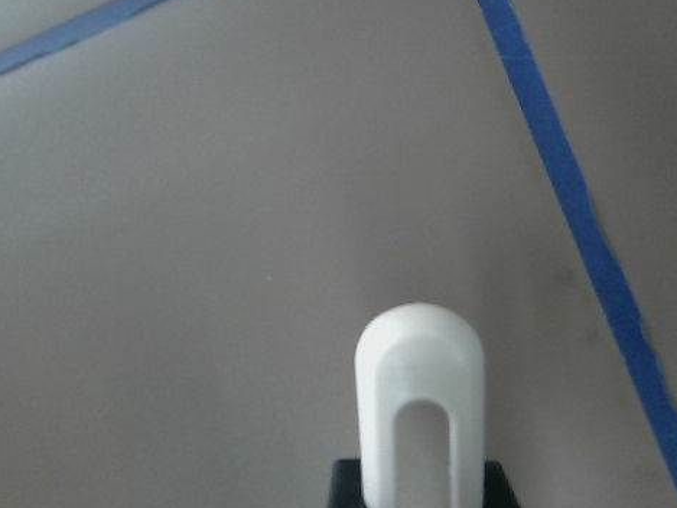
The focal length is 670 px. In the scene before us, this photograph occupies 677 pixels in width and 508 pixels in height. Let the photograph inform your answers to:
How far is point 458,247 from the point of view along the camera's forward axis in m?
0.215

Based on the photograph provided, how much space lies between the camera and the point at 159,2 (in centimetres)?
25.1

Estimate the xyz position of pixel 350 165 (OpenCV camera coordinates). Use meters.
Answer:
(0.004, -0.030, 0.227)

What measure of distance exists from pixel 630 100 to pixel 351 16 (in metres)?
0.097

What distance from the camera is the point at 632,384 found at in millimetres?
198

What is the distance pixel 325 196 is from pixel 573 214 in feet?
0.266

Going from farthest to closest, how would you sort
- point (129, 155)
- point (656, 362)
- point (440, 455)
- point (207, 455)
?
point (129, 155), point (207, 455), point (656, 362), point (440, 455)

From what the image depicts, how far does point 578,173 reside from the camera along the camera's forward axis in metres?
0.210

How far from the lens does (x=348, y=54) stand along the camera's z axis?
23.2cm

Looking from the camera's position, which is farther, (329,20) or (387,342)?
(329,20)

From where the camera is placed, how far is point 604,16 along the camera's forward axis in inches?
8.47

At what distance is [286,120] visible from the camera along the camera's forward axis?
23.4 cm

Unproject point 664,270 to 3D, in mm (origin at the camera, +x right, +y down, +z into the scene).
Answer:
(100, 5, 201)

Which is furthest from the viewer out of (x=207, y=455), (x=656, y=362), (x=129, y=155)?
(x=129, y=155)

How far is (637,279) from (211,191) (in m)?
0.144

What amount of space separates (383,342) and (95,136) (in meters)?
0.162

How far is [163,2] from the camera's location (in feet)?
0.822

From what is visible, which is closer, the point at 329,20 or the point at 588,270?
the point at 588,270

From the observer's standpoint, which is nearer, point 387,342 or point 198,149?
point 387,342

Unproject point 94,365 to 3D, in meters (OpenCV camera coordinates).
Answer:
(-0.085, 0.039, 0.238)

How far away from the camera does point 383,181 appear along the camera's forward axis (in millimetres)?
224

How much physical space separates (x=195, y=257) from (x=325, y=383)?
0.207 ft

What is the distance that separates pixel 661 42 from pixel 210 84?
0.152 m
